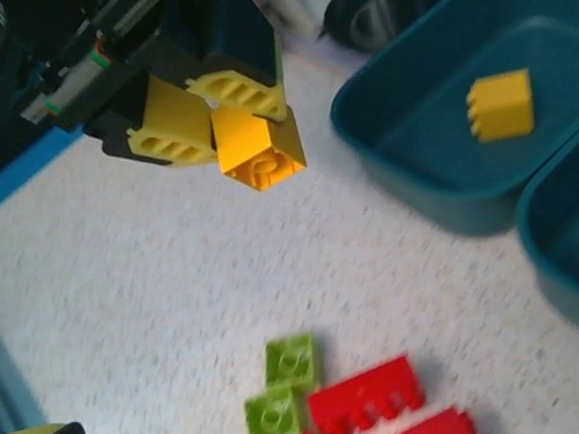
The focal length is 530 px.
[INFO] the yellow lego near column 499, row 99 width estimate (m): 0.045
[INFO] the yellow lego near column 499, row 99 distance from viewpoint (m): 0.382
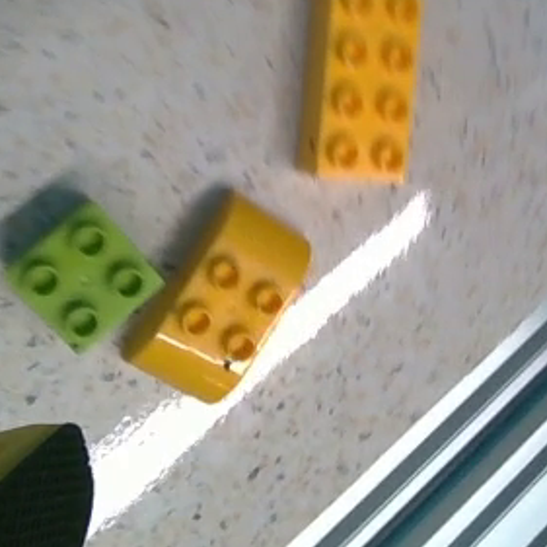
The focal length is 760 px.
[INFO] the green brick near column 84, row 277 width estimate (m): 0.031
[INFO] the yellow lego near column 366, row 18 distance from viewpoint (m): 0.239
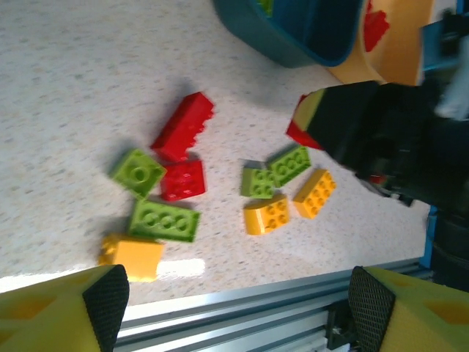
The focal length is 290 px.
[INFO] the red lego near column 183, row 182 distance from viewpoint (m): 0.258
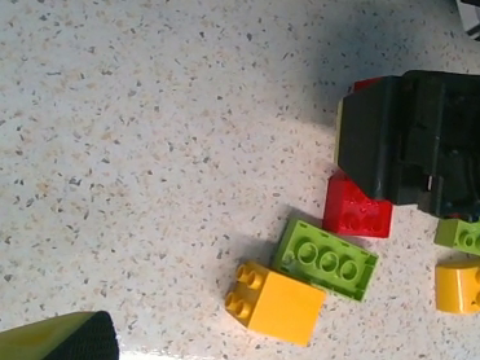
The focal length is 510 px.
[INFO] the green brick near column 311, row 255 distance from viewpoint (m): 0.297
